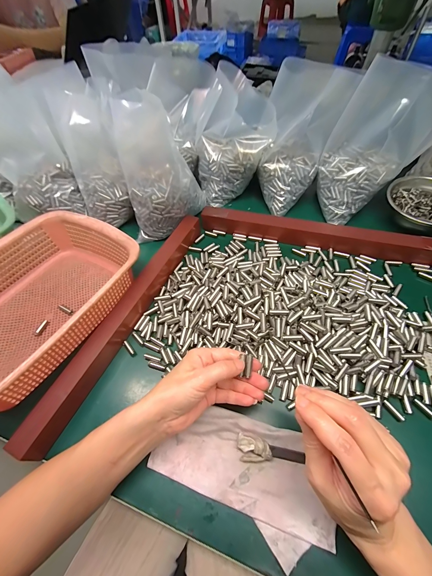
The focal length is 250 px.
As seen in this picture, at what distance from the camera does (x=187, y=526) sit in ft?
0.81

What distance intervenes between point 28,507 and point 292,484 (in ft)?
0.82

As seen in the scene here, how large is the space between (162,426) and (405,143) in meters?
0.53

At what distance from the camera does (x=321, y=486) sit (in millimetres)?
186

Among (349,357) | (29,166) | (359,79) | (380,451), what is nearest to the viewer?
(380,451)

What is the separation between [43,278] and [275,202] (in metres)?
0.44

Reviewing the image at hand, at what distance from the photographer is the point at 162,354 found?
1.135ft

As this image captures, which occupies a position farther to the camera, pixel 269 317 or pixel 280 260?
pixel 280 260

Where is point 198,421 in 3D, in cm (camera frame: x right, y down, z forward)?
(-2.0, 15.5, 29.4)

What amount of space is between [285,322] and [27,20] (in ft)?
5.04

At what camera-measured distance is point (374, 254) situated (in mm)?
416

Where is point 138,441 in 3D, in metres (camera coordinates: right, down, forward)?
(-0.074, 0.147, 0.242)

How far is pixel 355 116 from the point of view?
1.265ft

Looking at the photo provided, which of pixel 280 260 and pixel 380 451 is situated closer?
pixel 380 451

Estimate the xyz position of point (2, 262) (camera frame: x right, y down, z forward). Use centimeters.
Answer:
(-33.7, -4.0, 39.9)

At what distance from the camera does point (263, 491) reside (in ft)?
0.84

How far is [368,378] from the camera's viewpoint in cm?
30.4

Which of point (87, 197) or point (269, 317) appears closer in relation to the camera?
point (269, 317)

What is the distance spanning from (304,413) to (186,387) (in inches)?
4.36

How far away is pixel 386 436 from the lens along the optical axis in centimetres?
18.1

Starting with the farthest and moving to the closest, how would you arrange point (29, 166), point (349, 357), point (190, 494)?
point (29, 166) > point (349, 357) > point (190, 494)

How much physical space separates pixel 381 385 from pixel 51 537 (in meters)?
0.37

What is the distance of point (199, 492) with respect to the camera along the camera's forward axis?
0.26 meters
